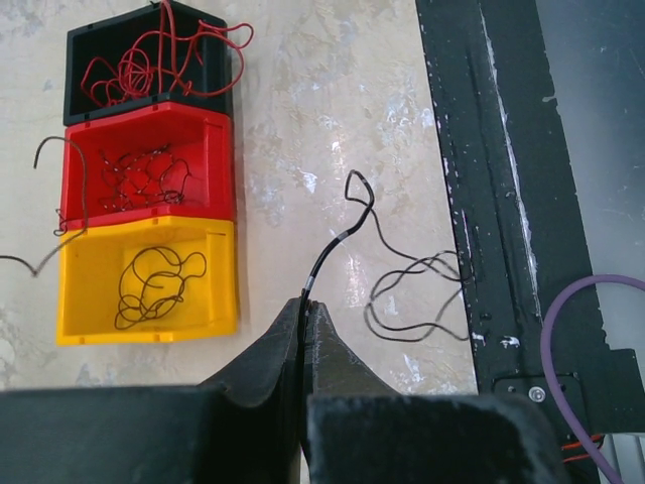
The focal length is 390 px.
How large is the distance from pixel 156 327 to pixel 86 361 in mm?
119

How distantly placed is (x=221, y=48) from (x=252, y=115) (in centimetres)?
8.2

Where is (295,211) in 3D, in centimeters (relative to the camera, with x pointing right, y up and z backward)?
(-3.6, 3.7, -43.2)

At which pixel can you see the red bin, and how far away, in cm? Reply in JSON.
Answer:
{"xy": [151, 126], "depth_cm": 43.0}

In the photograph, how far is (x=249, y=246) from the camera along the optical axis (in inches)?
17.36

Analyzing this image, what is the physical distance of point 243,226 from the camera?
1.465 feet

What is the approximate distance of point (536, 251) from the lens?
1.168ft

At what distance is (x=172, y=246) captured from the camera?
0.463 metres

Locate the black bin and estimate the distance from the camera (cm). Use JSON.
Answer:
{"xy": [101, 40], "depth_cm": 46.3}

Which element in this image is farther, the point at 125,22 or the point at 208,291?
the point at 125,22

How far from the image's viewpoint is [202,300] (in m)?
0.442

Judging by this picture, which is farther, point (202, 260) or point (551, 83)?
point (202, 260)

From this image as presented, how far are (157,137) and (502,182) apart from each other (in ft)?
1.244

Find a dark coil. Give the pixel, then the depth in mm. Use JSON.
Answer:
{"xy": [157, 282], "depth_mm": 462}

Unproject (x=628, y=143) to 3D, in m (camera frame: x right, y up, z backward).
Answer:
(0.267, 0.091, -0.347)

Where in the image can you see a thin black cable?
[333,247]

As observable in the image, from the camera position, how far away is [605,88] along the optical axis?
1.175 ft

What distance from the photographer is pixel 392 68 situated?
16.73 inches

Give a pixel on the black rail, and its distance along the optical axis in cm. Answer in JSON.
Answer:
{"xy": [499, 202], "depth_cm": 37.2}

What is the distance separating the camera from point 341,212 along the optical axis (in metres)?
0.418

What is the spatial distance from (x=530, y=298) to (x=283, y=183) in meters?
0.276
